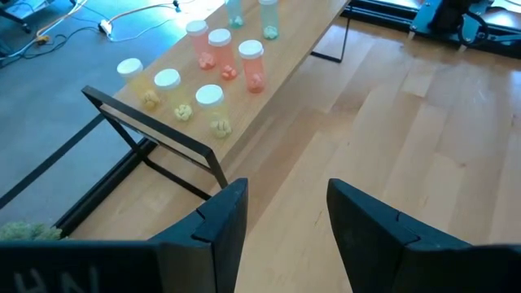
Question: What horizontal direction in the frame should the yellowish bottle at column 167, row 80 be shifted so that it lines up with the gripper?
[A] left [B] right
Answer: B

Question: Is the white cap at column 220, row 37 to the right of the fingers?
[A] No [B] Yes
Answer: A

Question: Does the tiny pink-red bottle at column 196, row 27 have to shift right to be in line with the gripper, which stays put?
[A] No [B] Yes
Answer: B

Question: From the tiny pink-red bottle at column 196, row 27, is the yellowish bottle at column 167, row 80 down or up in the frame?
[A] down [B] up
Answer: A

